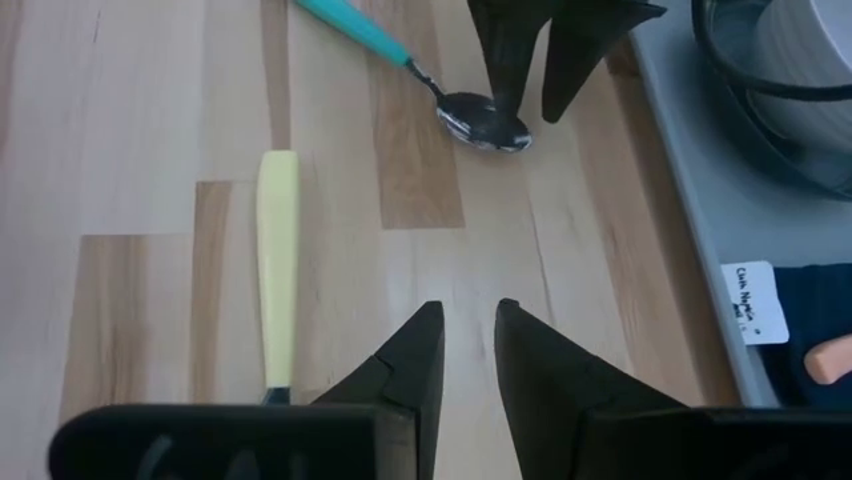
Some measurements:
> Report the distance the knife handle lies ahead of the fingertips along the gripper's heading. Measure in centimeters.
8.4
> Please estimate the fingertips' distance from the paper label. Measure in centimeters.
24.2
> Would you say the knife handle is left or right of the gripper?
left
